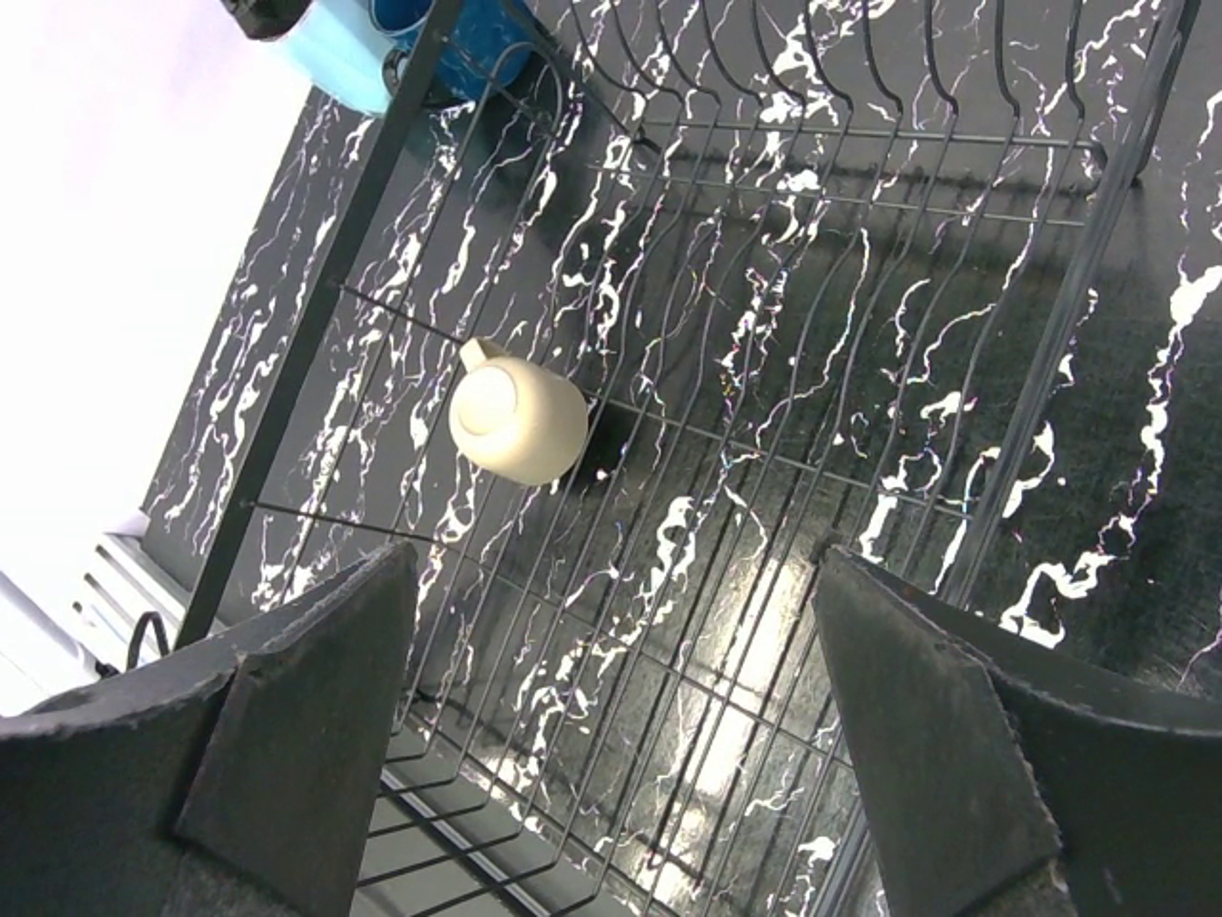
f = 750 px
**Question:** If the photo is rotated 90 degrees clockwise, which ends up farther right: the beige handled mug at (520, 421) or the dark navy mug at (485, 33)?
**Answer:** the dark navy mug

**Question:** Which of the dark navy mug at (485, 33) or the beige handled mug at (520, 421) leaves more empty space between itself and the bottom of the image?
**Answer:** the dark navy mug

